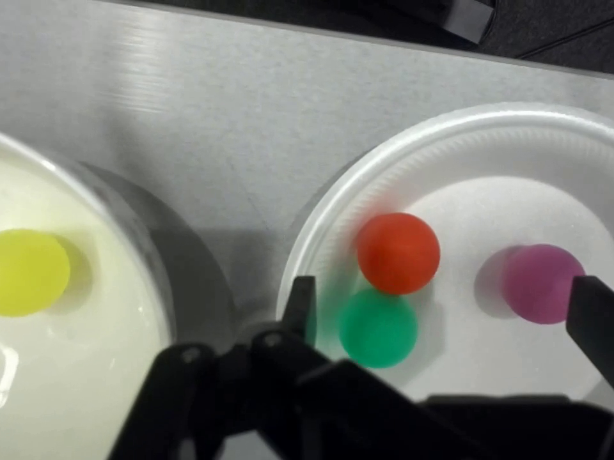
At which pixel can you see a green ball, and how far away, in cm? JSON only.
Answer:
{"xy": [379, 329], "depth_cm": 23.1}

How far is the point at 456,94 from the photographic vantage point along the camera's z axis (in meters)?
0.236

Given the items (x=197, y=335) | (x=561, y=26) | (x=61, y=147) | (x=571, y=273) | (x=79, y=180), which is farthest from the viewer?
(x=561, y=26)

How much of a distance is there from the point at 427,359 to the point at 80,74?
0.775 ft

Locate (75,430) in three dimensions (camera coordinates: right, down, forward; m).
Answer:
(-0.113, 0.099, 0.243)

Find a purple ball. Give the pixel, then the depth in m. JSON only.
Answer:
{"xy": [542, 282], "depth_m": 0.220}

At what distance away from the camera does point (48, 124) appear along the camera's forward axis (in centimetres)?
24.5

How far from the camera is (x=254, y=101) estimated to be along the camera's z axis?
0.239m

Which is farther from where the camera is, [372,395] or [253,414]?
[253,414]

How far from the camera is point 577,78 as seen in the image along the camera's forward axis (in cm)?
23.1

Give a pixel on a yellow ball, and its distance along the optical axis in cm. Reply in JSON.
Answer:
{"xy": [17, 272], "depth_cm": 22.5}

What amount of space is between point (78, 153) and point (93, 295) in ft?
0.240

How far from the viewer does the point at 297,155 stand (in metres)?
0.244

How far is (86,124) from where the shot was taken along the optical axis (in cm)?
24.4

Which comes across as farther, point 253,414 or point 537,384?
point 537,384

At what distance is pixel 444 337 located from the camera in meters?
0.264

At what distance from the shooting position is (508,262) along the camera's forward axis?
245mm

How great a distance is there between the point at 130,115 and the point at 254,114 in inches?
2.40

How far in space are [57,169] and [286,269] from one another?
108 millimetres

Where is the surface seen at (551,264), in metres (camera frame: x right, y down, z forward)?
(0.120, 0.017, 0.220)
